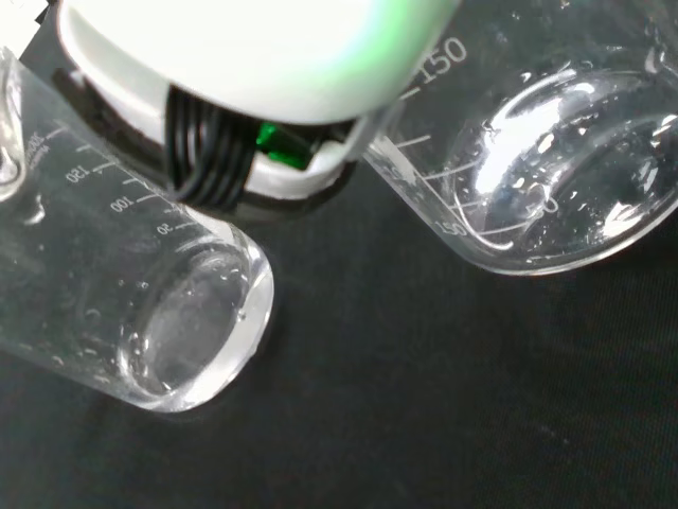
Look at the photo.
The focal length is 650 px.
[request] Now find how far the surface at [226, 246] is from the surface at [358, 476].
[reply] 9.3 cm
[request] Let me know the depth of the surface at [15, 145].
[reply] 13.8 cm
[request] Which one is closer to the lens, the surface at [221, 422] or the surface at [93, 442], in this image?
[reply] the surface at [221, 422]
